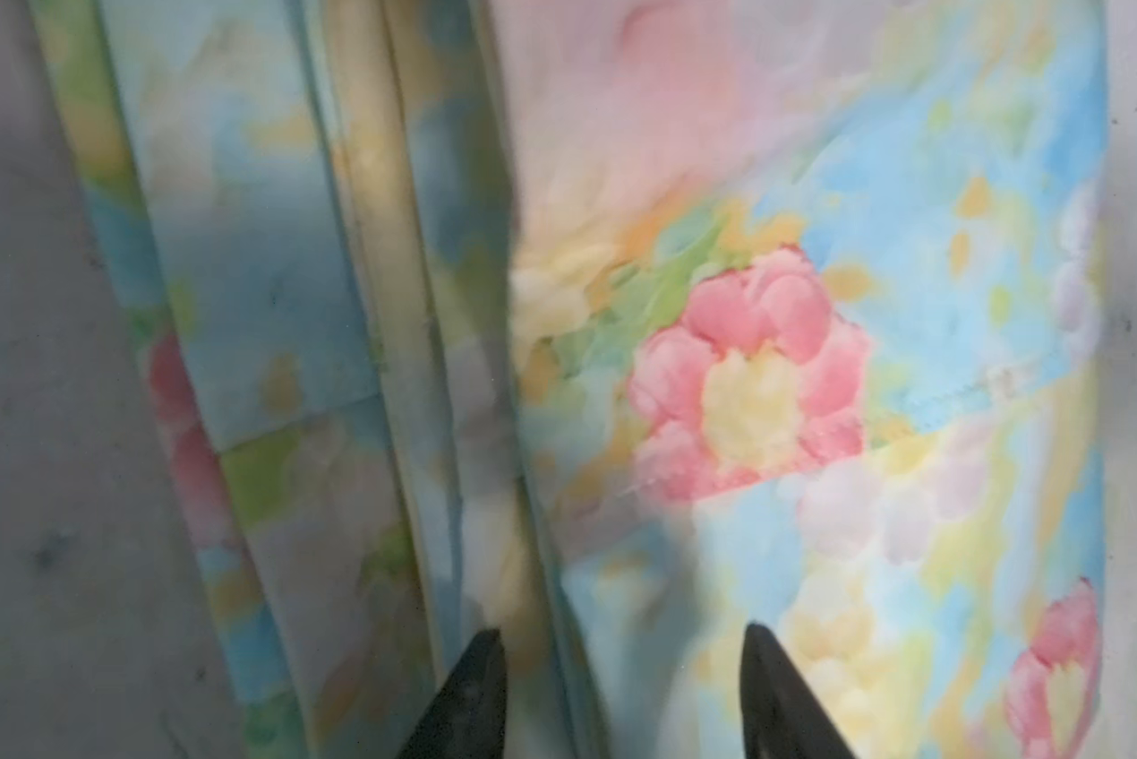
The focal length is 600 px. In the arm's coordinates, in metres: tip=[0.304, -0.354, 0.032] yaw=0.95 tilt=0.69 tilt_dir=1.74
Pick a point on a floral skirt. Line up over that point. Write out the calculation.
Floral skirt: at (805, 185)
Going straight down, the gripper lands at: (616, 647)
Offset right in the image: about 0.027 m
Offset up in the image: about 0.067 m
Image right, in the arm's axes = (cos(yaw), sin(yaw)) = (cos(0.95), sin(0.95)) = (0.582, 0.813)
Image up, in the arm's axes = (-sin(yaw), cos(yaw)) = (-0.813, 0.582)
Move = offset right * image right + offset up * image up = 0.027 * (0.582, 0.813) + 0.067 * (-0.813, 0.582) = (-0.039, 0.061) m
Goal = tip + move = (0.304, -0.354) + (-0.039, 0.061) = (0.265, -0.293) m
Distance to move = sqrt((-0.039)^2 + 0.061^2) = 0.072 m
Lined up before the move (within 0.02 m)? 0.072 >= 0.02, so no
